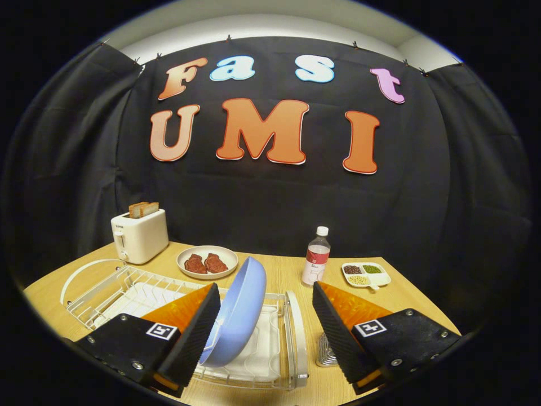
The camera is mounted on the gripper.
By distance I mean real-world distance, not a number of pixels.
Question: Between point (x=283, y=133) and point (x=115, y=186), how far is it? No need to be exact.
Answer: 91 cm.

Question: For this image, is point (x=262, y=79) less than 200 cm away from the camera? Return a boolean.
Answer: True

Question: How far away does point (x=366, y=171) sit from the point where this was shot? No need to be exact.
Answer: 65 cm.

